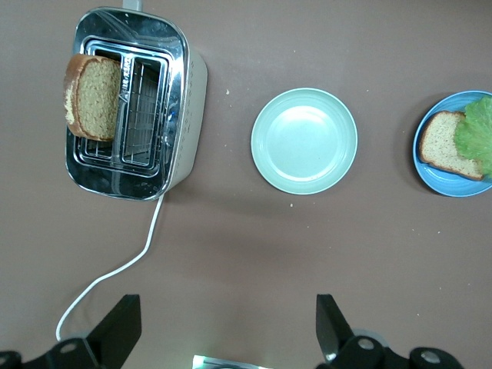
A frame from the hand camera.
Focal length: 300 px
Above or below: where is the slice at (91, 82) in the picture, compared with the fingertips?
above
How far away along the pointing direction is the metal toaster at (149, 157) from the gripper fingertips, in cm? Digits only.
25.8
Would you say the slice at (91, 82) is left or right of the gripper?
left
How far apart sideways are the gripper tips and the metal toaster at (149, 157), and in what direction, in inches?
5.1 to the left
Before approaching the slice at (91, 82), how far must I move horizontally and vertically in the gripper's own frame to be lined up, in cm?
18.5 to the left, then 17.3 up
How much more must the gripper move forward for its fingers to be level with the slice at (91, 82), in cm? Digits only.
21.6
